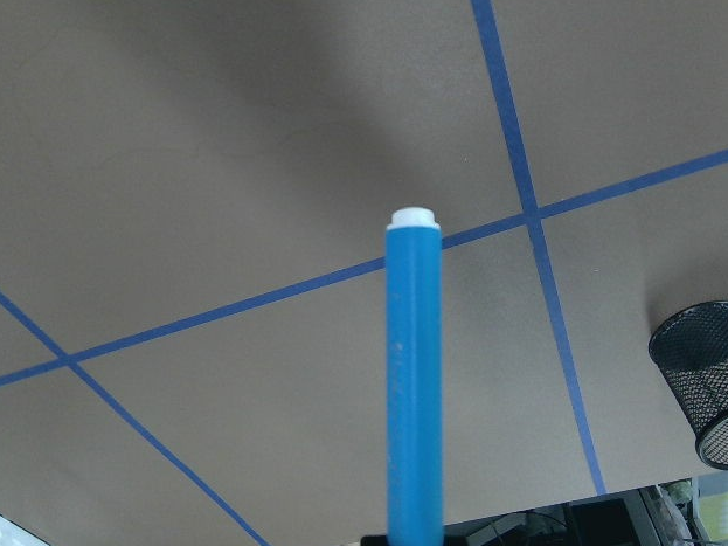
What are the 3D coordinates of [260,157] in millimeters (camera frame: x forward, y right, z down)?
(347, -67, -74)

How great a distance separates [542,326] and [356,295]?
6.19 inches

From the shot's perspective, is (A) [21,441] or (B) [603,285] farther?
(A) [21,441]

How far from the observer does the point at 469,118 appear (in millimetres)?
330

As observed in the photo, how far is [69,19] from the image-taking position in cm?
29.6

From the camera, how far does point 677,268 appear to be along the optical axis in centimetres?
40.5

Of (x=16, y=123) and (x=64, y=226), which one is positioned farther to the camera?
(x=64, y=226)

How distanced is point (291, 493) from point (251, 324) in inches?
10.65

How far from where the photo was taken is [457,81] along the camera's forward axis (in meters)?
0.316

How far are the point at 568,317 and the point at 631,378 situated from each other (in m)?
0.107

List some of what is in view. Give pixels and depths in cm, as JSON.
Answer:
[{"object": "blue pen", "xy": [415, 380], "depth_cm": 12.6}]

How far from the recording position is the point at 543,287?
41.7cm

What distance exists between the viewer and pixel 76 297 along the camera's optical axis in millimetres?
425

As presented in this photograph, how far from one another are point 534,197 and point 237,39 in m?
0.212

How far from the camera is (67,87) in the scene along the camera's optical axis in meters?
0.319

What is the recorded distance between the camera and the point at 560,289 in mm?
419

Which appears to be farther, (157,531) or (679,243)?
(157,531)

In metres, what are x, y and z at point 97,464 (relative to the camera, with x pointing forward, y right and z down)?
(0.577, -0.285, 0.205)
